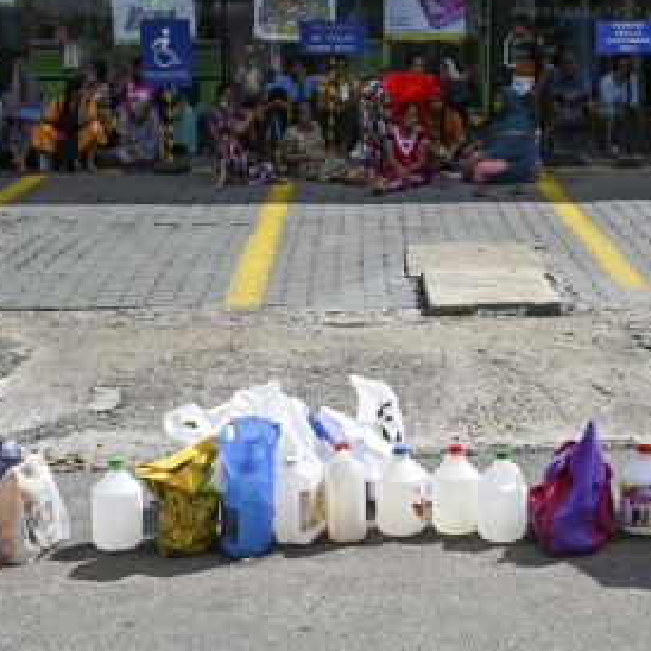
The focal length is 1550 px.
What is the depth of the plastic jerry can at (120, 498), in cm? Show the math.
Endpoints: (117, 456), (117, 551)
Physical size ≈ 36.7 cm
Size in the image = 551 - 456 = 95 px
Distance from the camera = focal length * physical size / size in the image = 1550 * 36.7 / 95 = 598.8 cm
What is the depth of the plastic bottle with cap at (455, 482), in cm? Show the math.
Endpoints: (455, 441), (454, 535)
Physical size ≈ 37.0 cm
Size in the image = sqrt((455 - 454)^2 + (535 - 441)^2) = 94 px
Distance from the camera = focal length * physical size / size in the image = 1550 * 37.0 / 94 = 610.1 cm
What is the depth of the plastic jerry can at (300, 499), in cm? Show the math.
Endpoints: (300, 452), (300, 545)
Physical size ≈ 35.8 cm
Size in the image = 545 - 452 = 93 px
Distance from the camera = focal length * physical size / size in the image = 1550 * 35.8 / 93 = 596.7 cm
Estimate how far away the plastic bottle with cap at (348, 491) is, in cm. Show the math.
Endpoints: (343, 440), (347, 543)
Physical size ≈ 40.1 cm
Size in the image = sqrt((347 - 343)^2 + (543 - 440)^2) = 103 px
Distance from the camera = focal length * physical size / size in the image = 1550 * 40.1 / 103 = 603.4 cm
